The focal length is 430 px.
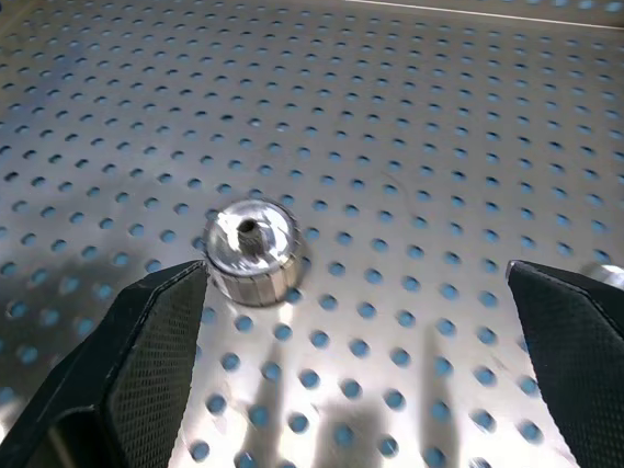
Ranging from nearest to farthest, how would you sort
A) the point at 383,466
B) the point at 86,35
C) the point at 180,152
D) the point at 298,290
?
the point at 383,466 < the point at 298,290 < the point at 180,152 < the point at 86,35

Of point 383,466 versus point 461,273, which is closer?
point 383,466

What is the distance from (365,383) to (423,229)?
0.072 m

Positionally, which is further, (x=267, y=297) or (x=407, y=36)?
(x=407, y=36)

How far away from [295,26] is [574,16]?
174 millimetres

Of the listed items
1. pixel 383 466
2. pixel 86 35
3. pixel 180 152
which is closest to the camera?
pixel 383 466

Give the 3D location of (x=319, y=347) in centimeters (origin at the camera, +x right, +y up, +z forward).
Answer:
(0.3, -4.4, 16.6)

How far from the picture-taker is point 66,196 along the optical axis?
0.204 metres

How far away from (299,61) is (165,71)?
0.080m

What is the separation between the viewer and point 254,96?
0.238m

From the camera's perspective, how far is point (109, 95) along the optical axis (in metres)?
0.242

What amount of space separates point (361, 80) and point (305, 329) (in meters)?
0.148

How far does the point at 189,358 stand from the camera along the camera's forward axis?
8.8cm

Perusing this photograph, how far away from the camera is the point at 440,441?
14.9 cm

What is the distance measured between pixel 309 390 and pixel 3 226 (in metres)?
0.159

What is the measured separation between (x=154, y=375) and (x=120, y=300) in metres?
0.014

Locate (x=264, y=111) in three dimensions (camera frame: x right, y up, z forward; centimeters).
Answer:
(-2.5, 6.6, 23.2)

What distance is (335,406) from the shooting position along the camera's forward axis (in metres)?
0.155

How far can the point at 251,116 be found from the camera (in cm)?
23.1

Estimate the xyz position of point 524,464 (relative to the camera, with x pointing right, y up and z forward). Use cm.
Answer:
(7.1, -7.7, 14.4)

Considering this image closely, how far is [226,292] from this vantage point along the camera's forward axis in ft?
0.558

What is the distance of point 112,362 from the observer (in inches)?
2.42

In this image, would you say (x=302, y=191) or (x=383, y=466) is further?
(x=302, y=191)
